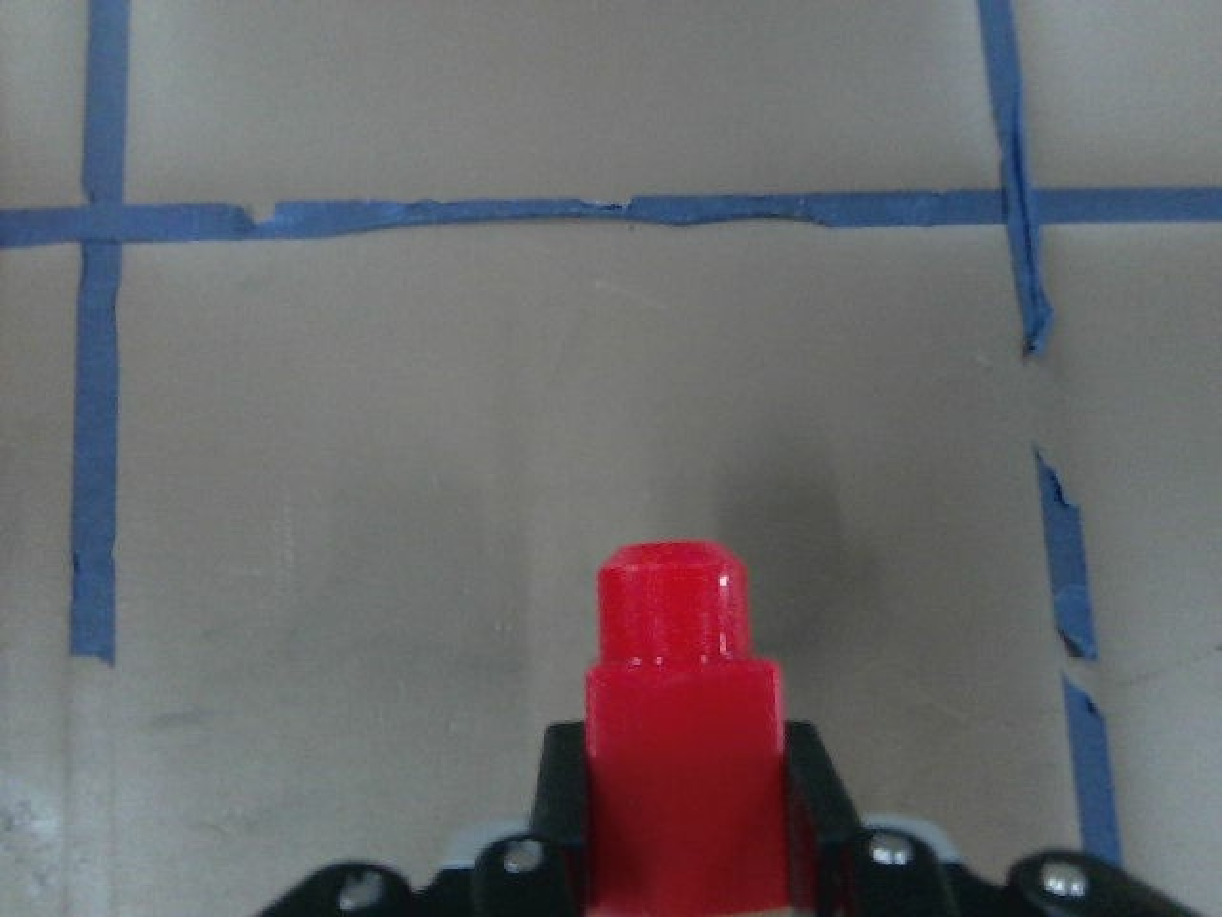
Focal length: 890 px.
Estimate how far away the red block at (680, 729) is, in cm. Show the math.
Actual size: about 3.1 cm
Opposite edges: (586, 732), (780, 727)
Apparent size = sqrt((780 - 586)^2 + (732 - 727)^2) = 194 px
Distance = focal length * actual size / apparent size = 890 * 3.1 / 194 = 14.2 cm
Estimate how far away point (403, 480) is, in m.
0.22
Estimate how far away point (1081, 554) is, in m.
0.23
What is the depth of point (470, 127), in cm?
23.0
